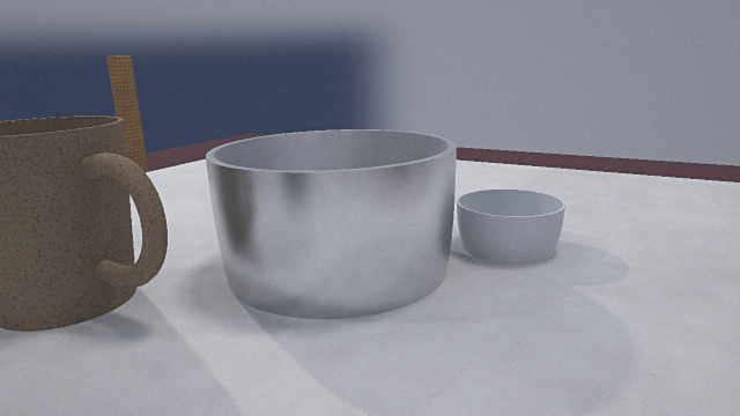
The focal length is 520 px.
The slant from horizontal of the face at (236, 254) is 86°.
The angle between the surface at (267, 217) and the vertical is 1°.
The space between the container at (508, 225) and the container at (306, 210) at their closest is 1.0 cm.
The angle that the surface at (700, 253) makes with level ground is 0°.
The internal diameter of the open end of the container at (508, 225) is 5.8 cm.
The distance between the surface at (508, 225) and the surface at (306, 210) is 11.7 cm.
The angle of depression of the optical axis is 16°.
